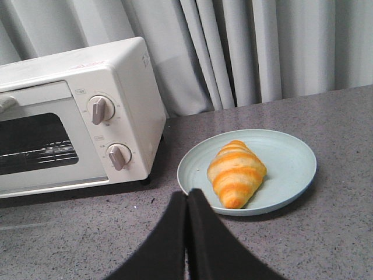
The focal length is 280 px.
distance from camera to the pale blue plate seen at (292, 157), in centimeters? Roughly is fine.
The pale blue plate seen at (292, 157) sits about 44 centimeters away.
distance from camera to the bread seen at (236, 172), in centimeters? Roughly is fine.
The bread seen at (236, 172) sits about 38 centimeters away.
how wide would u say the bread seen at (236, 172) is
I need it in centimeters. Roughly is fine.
8 centimeters wide.
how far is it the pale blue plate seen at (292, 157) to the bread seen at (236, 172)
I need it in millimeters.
It's about 112 millimeters.
